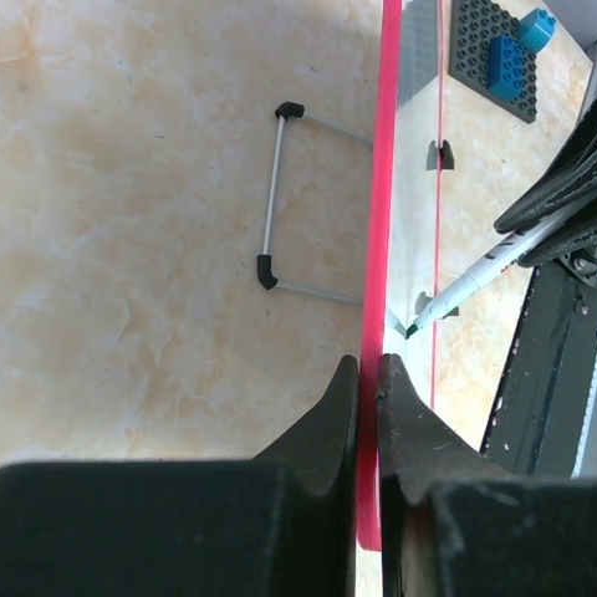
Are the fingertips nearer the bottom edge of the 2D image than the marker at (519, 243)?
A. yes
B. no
A. yes
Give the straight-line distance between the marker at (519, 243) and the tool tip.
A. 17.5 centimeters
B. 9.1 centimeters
B. 9.1 centimeters
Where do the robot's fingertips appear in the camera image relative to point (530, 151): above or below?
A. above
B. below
B. below
